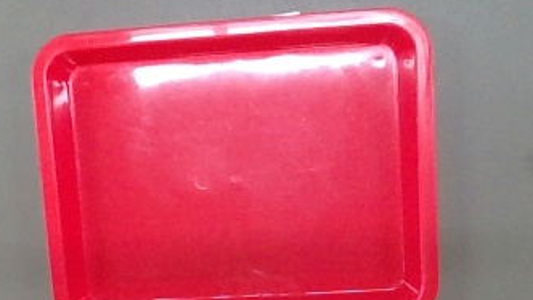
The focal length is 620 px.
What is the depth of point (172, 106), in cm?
54.4
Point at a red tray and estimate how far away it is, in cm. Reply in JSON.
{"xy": [236, 166], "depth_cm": 54.7}
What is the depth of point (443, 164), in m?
0.533
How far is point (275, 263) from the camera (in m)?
0.556
